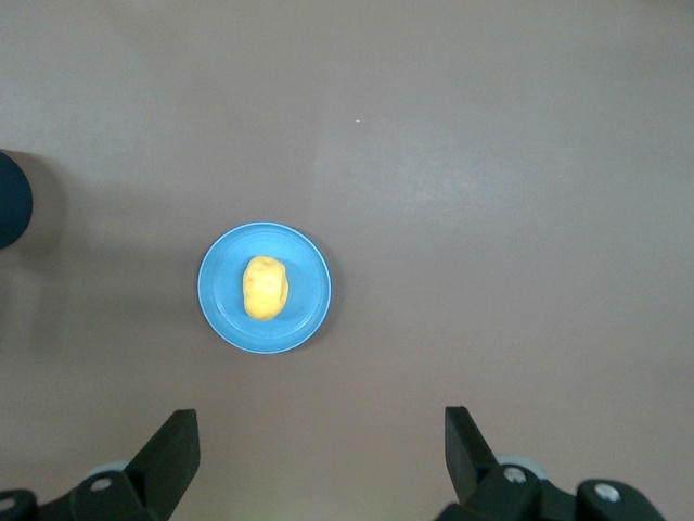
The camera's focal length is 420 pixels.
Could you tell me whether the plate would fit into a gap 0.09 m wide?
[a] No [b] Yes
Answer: [a] No
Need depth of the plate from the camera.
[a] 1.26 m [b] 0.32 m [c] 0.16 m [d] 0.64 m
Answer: [d] 0.64 m
